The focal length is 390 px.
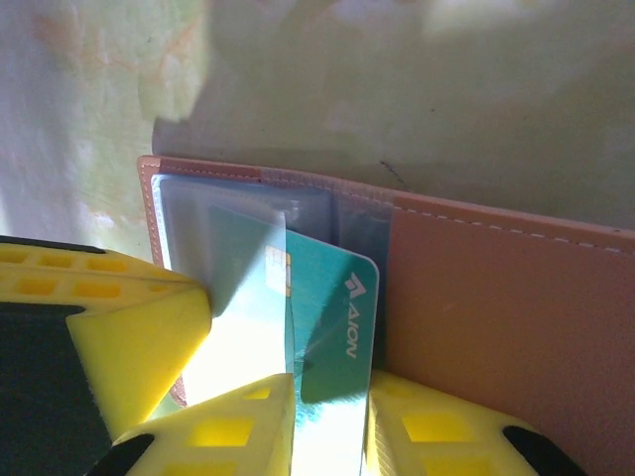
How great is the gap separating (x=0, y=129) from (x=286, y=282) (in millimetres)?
246

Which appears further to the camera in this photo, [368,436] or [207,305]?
[207,305]

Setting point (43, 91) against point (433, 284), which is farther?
point (43, 91)

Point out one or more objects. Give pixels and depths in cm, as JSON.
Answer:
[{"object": "teal card", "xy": [342, 328], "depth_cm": 8.0}]

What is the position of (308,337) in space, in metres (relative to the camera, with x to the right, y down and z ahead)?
(-0.003, 0.023, 0.088)

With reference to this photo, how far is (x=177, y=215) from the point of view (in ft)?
0.381

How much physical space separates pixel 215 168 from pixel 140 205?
5.7 cm

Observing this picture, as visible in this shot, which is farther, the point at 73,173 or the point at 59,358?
the point at 73,173

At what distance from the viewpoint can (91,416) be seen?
85 millimetres

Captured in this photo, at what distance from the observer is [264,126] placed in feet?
0.325

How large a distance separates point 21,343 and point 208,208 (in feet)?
0.162

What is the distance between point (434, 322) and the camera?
7.8 cm

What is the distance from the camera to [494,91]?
0.212 ft

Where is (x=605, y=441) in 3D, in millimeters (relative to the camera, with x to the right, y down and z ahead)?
(48, 34, 64)

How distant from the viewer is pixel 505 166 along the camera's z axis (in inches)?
2.64

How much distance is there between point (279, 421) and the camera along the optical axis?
0.223 feet

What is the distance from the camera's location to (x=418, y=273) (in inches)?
3.05

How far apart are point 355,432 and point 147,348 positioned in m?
0.052
